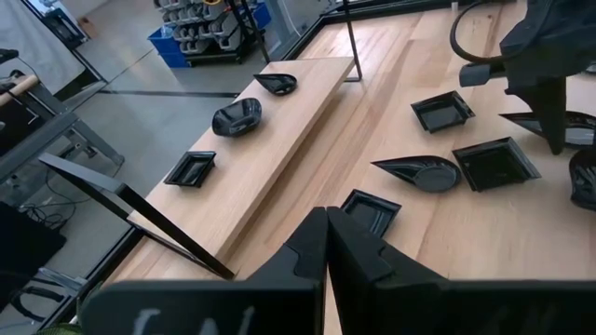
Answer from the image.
(1) In this image, which is closer: the spot at pixel (513, 144) or the spot at pixel (430, 60)?
Solution: the spot at pixel (513, 144)
(2) In this image, which is closer: the spot at pixel (123, 48) or the spot at pixel (107, 148)?
Solution: the spot at pixel (107, 148)
(3) In this image, which is closer: the spot at pixel (135, 72) or the spot at pixel (254, 68)?
Solution: the spot at pixel (254, 68)
